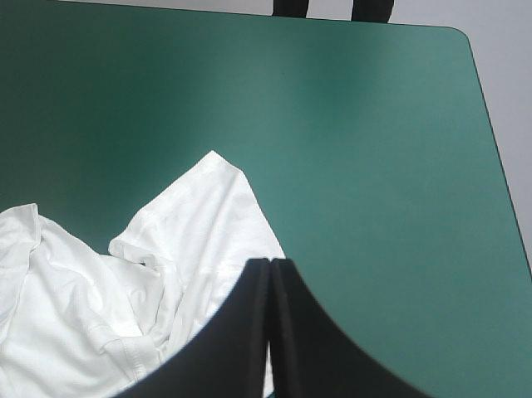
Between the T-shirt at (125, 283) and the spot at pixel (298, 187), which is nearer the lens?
T-shirt at (125, 283)
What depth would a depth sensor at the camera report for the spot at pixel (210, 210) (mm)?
511
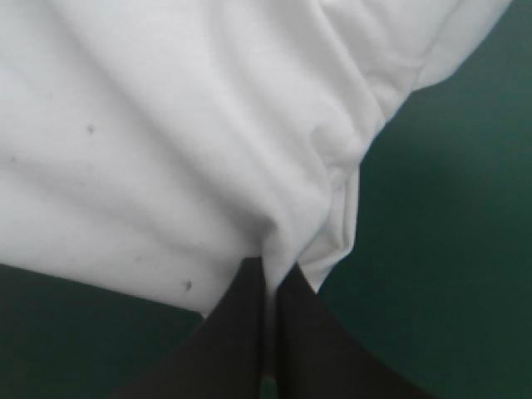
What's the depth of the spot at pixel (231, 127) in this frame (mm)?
124
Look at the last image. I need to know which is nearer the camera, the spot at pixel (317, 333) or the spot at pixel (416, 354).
spot at pixel (317, 333)
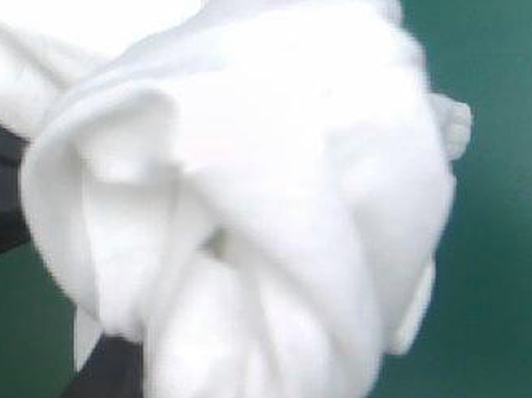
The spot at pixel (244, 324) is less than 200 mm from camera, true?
Yes
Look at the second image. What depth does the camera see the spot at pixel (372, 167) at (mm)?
137
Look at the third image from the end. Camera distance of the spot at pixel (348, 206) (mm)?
522
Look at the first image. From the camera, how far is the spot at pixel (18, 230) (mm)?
492
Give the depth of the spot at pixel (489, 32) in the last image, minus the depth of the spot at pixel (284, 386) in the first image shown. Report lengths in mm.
264
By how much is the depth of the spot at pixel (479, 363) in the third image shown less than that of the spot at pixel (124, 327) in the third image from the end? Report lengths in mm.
122
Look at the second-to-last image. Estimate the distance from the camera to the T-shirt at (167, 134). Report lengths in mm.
125
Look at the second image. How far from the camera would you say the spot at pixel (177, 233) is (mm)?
133
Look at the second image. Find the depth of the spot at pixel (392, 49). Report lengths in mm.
123
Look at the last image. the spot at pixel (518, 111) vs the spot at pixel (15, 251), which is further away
spot at pixel (15, 251)
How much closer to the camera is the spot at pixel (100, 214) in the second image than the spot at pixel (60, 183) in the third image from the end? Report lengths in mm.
397
